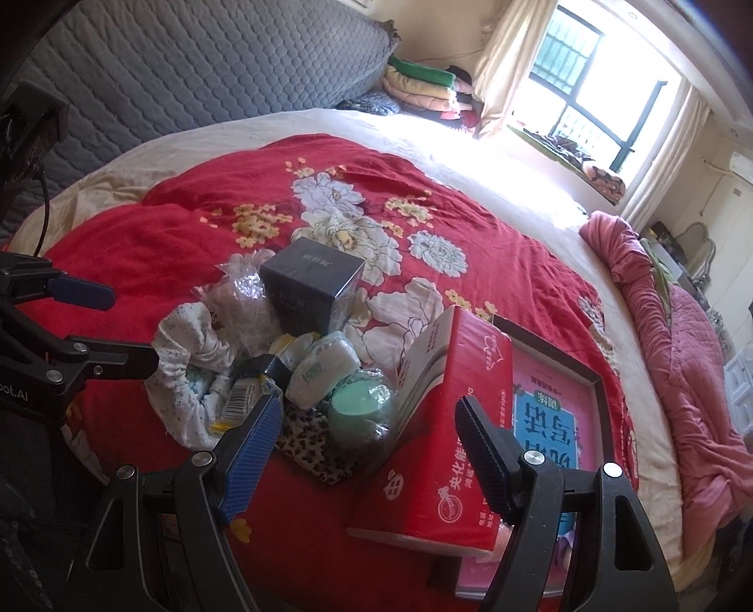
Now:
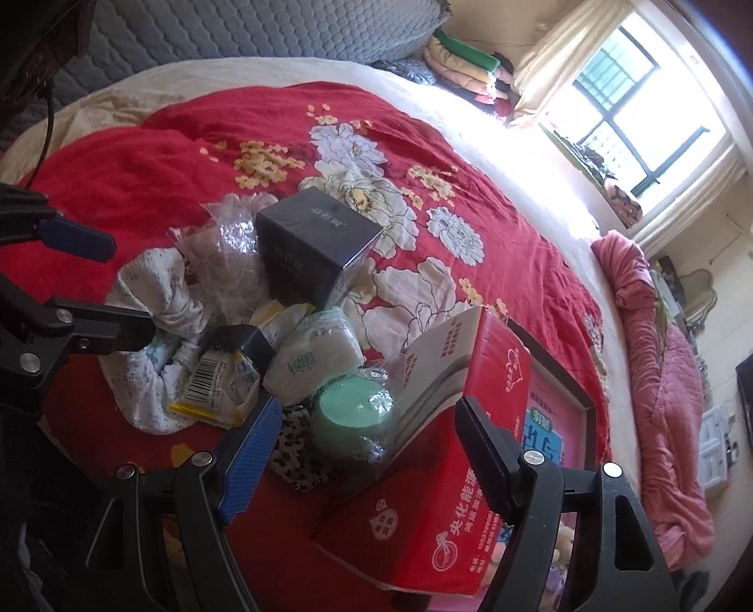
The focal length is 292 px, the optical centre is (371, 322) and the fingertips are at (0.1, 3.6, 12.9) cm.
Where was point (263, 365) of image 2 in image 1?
[284, 384]
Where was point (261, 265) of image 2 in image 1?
[271, 306]
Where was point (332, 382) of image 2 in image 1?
[339, 385]
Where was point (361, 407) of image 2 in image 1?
[364, 399]
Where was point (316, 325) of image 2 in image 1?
[320, 343]
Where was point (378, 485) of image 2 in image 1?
[388, 461]
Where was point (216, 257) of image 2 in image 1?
[235, 304]
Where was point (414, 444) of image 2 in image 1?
[411, 421]
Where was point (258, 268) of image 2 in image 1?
[269, 309]
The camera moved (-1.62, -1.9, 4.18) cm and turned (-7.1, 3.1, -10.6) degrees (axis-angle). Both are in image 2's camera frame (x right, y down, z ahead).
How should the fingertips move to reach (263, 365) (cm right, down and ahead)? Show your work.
Match in image 1: (284, 384)
Lens distortion: small
Without the rotation = (284, 384) rotated by (7.1, -3.1, 10.6) degrees = (261, 330)
Shift in y = 330 − 365 = -35 px
Pixels from centre = 330 − 322 = 8 px
Depth = (focal length × move down − pixels from centre × move ahead) ÷ shift = (292 × (-1.9) − 8 × 4.18) ÷ (-35) = (-554.8 − 33.44) ÷ (-35) = -588.24 ÷ (-35) = 16.8 cm
Right of the camera ≈ -6.6 cm
Down from the camera ≈ 2.6 cm
Offset = (right, down, depth) − fingertips = (-6.6, 2.6, 16.8) − (0.1, 3.6, 12.9) = (-6.7, -1.0, 3.9) cm
Between the fingers? no
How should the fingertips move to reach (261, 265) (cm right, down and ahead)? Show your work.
Match in image 1: (271, 306)
Lens distortion: too large to triangulate
Depth ≈ 17.9 cm
Right of the camera ≈ -7.1 cm
Down from the camera ≈ -3.7 cm
Offset = (right, down, depth) − fingertips = (-7.1, -3.7, 17.9) − (0.1, 3.6, 12.9) = (-7.2, -7.3, 5.0) cm
Between the fingers? no
